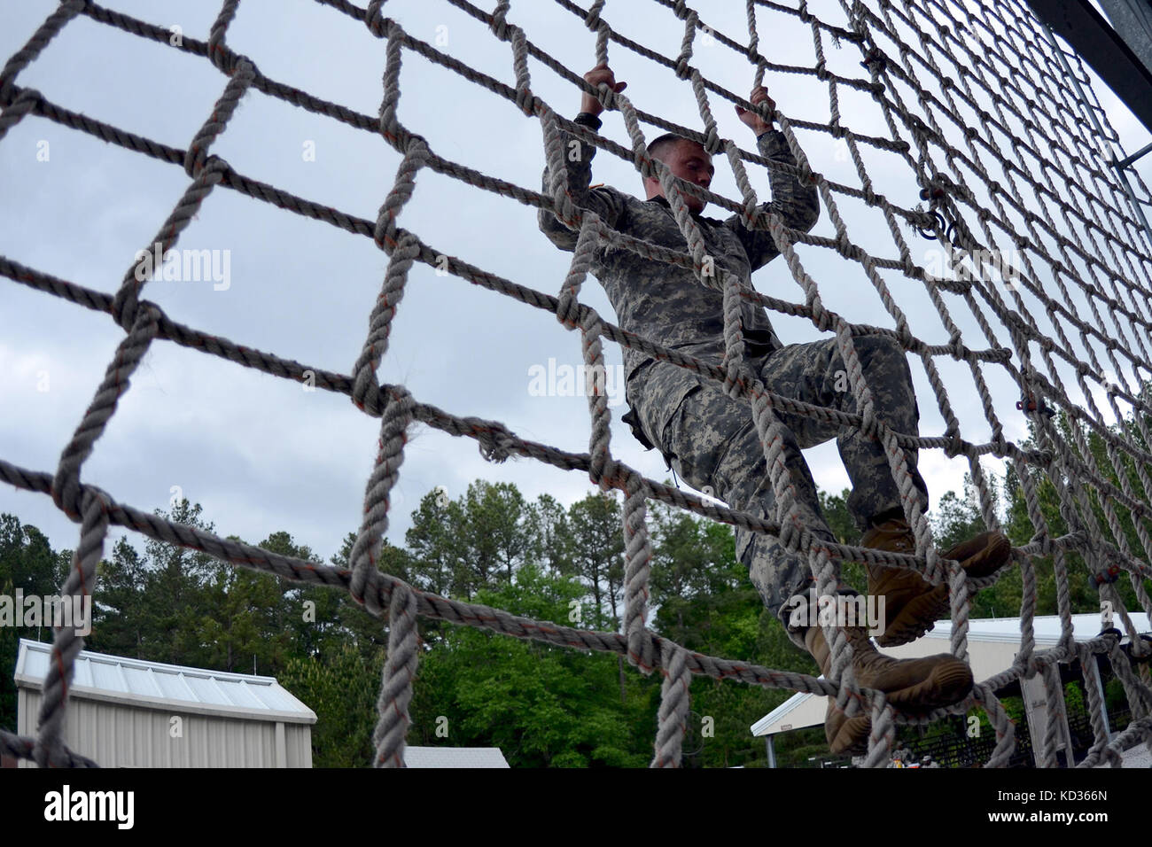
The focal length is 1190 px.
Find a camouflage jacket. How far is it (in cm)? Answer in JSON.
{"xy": [676, 286], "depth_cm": 328.6}
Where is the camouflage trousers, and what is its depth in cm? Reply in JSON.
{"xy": [743, 467], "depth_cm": 272.9}
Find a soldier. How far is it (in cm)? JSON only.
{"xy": [728, 423], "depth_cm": 280.8}
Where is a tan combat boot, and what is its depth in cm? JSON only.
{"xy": [890, 680], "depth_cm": 227.5}
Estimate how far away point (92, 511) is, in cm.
181.3
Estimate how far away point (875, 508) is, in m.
2.787
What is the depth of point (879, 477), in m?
2.810
